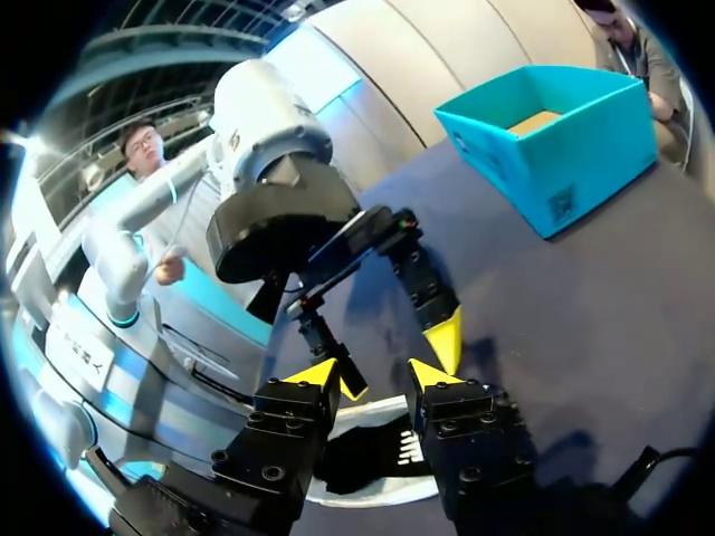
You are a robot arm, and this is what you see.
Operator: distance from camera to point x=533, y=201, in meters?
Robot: approximately 0.218 meters
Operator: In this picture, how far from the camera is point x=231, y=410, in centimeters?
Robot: approximately 64.7 centimeters
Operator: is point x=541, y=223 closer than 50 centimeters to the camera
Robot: yes
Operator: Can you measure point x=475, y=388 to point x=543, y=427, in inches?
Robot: approximately 5.9 inches
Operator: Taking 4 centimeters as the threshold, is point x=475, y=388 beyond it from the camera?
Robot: yes
